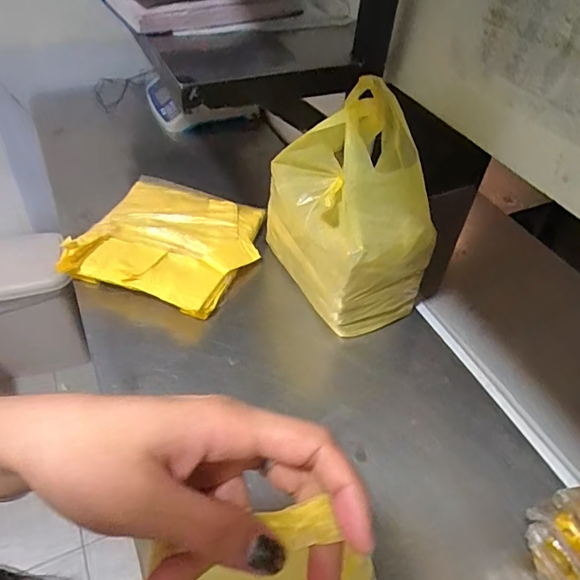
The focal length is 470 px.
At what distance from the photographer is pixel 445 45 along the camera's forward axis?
620mm

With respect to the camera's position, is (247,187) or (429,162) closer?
(429,162)

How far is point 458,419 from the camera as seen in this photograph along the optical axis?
617mm

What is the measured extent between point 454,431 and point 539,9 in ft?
1.584

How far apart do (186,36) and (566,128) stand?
528 mm

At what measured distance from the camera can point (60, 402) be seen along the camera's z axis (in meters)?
0.197

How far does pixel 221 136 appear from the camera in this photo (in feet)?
3.683

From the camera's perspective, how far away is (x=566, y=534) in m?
0.448

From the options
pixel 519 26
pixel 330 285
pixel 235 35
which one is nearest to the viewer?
pixel 519 26

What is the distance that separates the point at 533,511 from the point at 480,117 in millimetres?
460

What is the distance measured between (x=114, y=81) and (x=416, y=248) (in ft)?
2.833

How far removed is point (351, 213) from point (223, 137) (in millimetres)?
655

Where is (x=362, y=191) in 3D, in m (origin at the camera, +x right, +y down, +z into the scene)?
(0.088, -0.118, 0.565)

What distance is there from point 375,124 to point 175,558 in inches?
19.18

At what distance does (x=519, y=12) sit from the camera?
0.485m

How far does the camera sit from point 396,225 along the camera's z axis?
564 mm

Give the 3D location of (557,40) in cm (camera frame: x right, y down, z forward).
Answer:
(26.2, -24.5, 45.9)

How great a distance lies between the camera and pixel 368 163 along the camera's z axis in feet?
1.787

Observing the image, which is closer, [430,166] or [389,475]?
[389,475]

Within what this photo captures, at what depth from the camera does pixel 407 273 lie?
63.8cm

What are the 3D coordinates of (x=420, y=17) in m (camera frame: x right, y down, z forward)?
(0.169, -0.355, 0.609)

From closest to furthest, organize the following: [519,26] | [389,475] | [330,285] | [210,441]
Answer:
[210,441] → [519,26] → [389,475] → [330,285]
